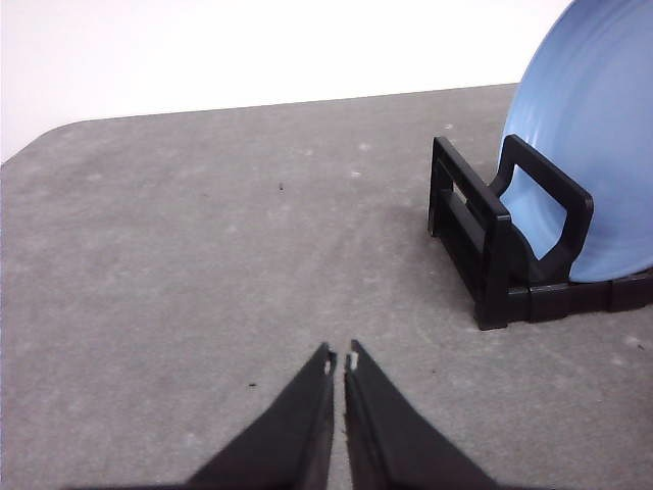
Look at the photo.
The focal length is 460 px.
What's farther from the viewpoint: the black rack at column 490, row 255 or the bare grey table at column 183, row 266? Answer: bare grey table
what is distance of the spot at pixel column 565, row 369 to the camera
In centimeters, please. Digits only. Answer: 25.2
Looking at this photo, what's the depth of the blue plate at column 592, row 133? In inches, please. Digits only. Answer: 12.8
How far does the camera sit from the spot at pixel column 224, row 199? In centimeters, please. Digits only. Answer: 44.6
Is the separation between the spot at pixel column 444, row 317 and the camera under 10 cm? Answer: No.
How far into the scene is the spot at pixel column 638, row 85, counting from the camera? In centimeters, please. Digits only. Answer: 29.7
